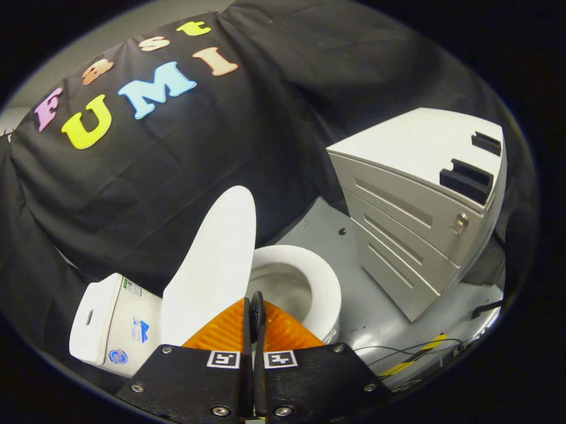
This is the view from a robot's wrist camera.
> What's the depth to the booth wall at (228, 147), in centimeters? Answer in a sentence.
From where the picture was taken, the booth wall at (228, 147) is about 92.1 centimetres away.
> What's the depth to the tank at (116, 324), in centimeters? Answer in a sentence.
From where the picture was taken, the tank at (116, 324) is about 21.4 centimetres away.
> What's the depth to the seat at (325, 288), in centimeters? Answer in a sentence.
From where the picture was taken, the seat at (325, 288) is about 29.9 centimetres away.
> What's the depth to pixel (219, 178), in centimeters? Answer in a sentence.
From where the picture was taken, pixel (219, 178) is about 94.6 centimetres away.
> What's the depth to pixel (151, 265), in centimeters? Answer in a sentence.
From where the picture was taken, pixel (151, 265) is about 89.2 centimetres away.
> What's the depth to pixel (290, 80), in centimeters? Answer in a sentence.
From where the picture was taken, pixel (290, 80) is about 83.8 centimetres away.
